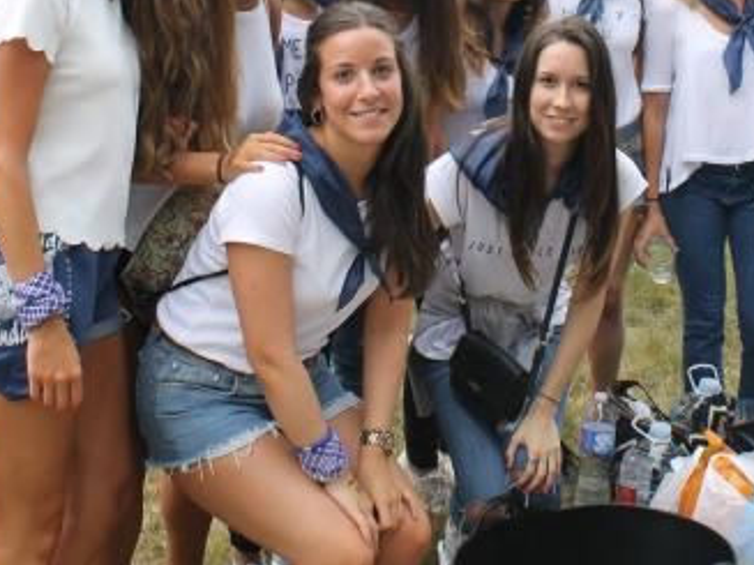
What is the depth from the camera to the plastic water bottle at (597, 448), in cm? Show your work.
Edge pixels: (601, 391), (591, 505)
True span across the view ≈ 30.6 cm
Span in pixels = √((601 - 591)² + (505 - 391)²) = 114 px
Focal length ≈ 1380 px
Distance from the camera = focal length × true span / span in pixels = 1380 × 30.6 / 114 = 370.4 cm
